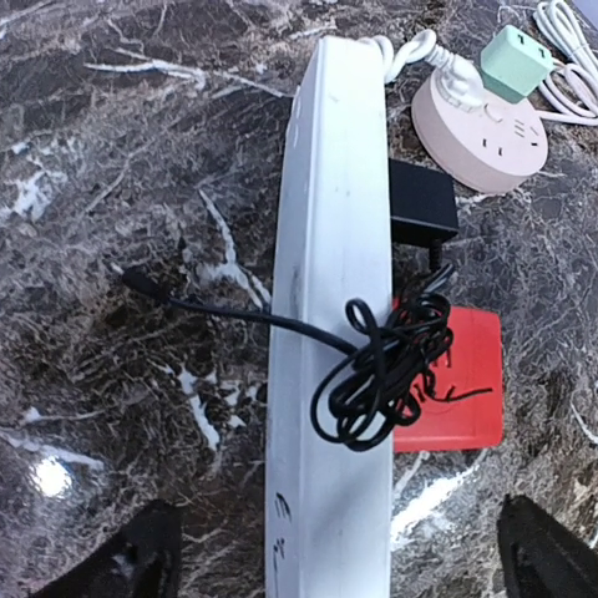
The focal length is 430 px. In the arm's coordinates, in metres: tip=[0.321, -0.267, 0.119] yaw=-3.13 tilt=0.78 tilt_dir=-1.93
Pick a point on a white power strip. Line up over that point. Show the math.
White power strip: at (329, 312)
Where the gripper would land: (318, 509)
Gap right in the picture ≈ 0.004 m
Gap up in the picture ≈ 0.059 m
Picture right, in the arm's axes = (cos(yaw), sin(yaw)) = (cos(-3.13), sin(-3.13)) = (-1.000, -0.012)
Picture up, in the arm's axes = (-sin(yaw), cos(yaw)) = (0.012, -1.000)
Move = gap right · picture right + gap up · picture up = 0.004 · (-1.000, -0.012) + 0.059 · (0.012, -1.000) = (-0.003, -0.059) m
Goal = tip + move = (0.321, -0.267) + (-0.003, -0.059) = (0.318, -0.326) m
Length of the move = √((-0.003)² + (-0.059)²) = 0.059 m
Lined up before the move (within 0.02 m)? 0.059 ≥ 0.02, so no
